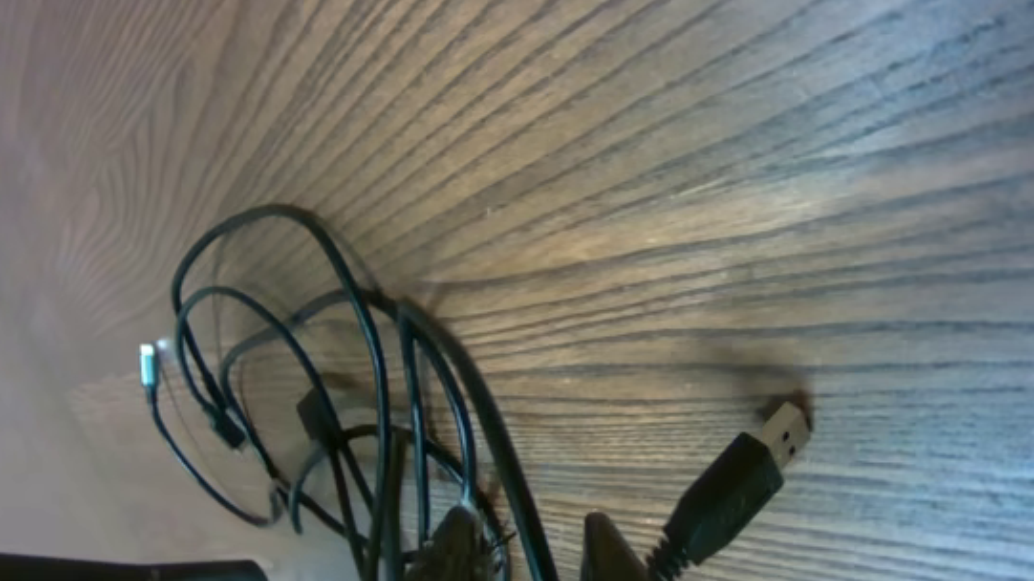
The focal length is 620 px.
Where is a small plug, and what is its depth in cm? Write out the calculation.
Position in the image: (736, 486)
Opposite edges: (704, 474), (752, 518)
Apparent span = √((752 − 704)² + (518 − 474)²) = 65 px
Physical span ≈ 1.4 cm
Depth = focal length × physical span / apparent span = 620 × 1.4 / 65 = 13.4 cm
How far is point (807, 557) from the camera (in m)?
0.159
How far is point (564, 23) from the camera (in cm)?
14.6
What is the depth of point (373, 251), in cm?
22.8
